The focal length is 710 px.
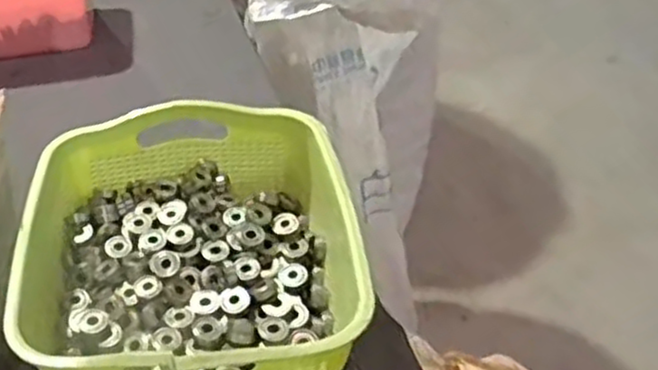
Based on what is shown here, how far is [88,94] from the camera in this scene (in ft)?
2.850

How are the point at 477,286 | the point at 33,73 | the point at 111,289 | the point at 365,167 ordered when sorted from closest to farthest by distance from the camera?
the point at 111,289 → the point at 33,73 → the point at 365,167 → the point at 477,286

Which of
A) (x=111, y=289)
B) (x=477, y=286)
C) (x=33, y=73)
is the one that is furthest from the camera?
(x=477, y=286)

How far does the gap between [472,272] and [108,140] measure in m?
1.210

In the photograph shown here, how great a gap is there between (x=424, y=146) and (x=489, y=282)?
0.322 m

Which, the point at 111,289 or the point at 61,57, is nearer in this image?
the point at 111,289

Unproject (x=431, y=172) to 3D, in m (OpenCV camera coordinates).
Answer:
(0.216, -0.033, 1.701)

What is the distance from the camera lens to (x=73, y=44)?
931 mm

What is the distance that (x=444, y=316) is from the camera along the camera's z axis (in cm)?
155.3

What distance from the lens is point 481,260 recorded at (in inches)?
66.33

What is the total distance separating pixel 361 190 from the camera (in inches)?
44.81

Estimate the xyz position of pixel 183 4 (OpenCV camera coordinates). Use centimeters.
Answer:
(-22.0, -27.5, 104.6)

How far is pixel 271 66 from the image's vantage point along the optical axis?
3.180ft

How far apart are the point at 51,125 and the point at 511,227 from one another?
46.36 inches

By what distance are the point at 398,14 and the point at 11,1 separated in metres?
0.537

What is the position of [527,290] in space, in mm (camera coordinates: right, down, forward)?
(401, 218, 1676)

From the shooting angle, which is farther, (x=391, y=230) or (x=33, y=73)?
(x=391, y=230)

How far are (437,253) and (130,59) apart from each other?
3.143 ft

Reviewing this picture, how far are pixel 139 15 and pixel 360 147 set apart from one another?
387 mm

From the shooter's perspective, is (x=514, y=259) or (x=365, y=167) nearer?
(x=365, y=167)

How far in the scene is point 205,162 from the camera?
0.633 m

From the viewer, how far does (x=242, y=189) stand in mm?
643

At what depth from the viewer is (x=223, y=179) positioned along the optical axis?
0.627 m
